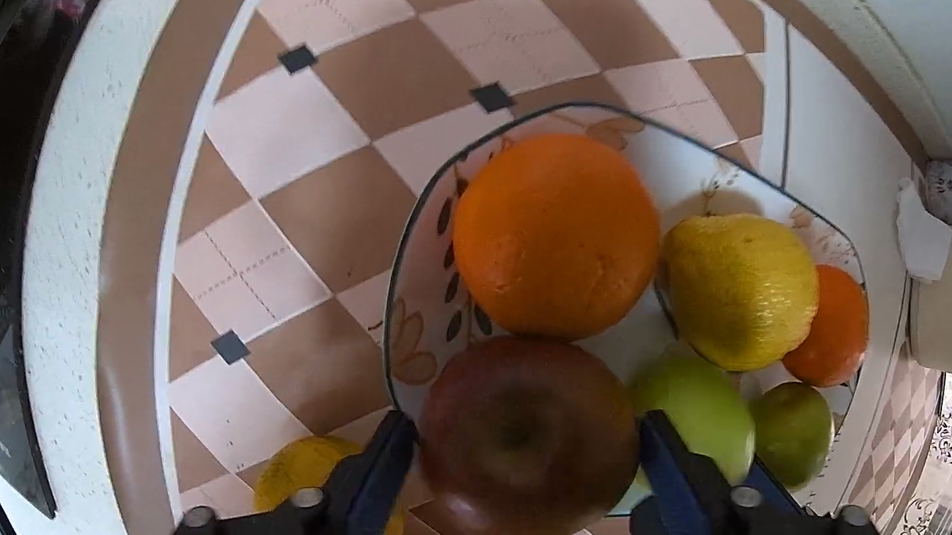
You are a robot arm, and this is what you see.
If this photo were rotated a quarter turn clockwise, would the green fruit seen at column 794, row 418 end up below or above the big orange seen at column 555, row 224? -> below
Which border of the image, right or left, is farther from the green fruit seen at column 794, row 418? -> left
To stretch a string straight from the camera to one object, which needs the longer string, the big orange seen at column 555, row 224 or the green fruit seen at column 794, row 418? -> the green fruit
